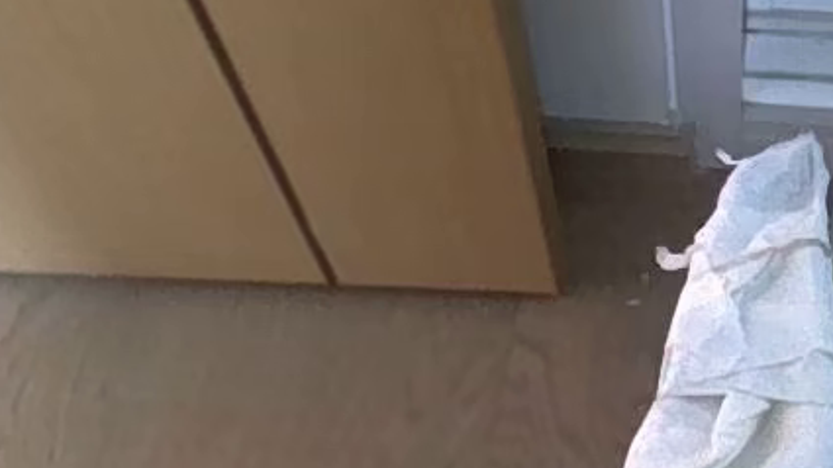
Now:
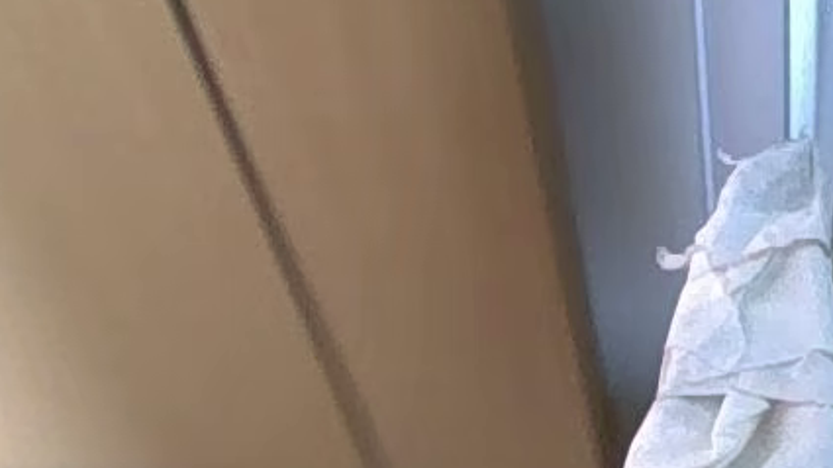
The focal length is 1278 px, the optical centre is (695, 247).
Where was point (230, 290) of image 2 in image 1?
[144, 53]
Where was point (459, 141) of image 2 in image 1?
out of view
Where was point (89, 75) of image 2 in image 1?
out of view
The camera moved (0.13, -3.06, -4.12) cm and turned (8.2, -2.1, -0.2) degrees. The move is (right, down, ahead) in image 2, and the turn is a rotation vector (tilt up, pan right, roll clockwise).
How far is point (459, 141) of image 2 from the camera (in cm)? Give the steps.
Match in image 1: out of view, so can't triangulate
Depth ~ 62.0 cm
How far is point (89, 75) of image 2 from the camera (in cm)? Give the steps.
Match in image 1: out of view, so can't triangulate
Depth ~ 60.1 cm
